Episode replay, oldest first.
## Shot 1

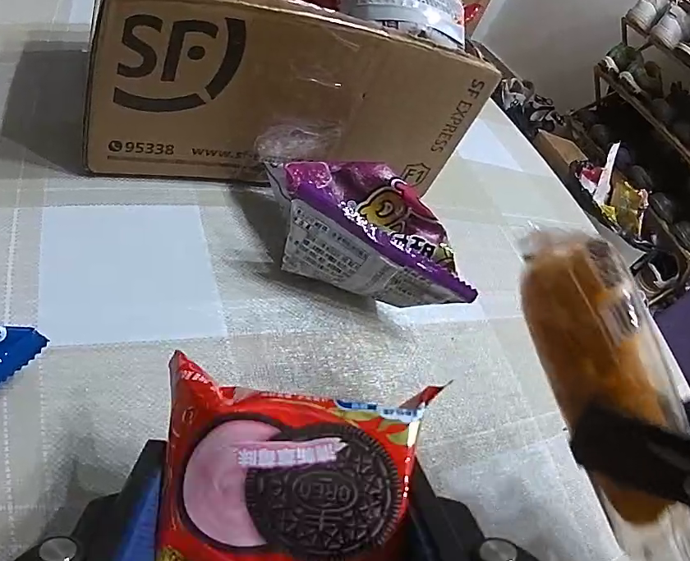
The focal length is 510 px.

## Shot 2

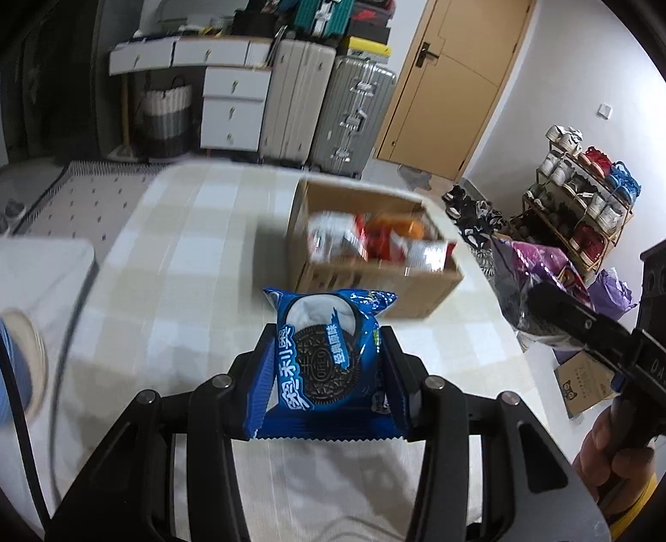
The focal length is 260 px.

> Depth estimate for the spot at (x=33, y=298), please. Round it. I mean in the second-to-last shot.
20 cm
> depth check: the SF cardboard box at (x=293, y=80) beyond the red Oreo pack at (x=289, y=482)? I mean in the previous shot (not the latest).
yes
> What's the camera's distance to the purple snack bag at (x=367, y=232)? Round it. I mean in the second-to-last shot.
25 cm
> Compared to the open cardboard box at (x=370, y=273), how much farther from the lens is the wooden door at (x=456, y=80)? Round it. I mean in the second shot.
151 cm
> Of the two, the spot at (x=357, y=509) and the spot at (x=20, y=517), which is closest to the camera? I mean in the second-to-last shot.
the spot at (x=357, y=509)
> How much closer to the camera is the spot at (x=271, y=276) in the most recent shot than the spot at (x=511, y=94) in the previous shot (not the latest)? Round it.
172 cm
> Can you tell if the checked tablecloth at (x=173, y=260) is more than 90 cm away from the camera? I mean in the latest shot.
no
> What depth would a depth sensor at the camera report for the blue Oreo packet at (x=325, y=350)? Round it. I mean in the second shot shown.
11 cm
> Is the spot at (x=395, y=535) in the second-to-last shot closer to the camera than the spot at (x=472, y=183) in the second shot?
yes
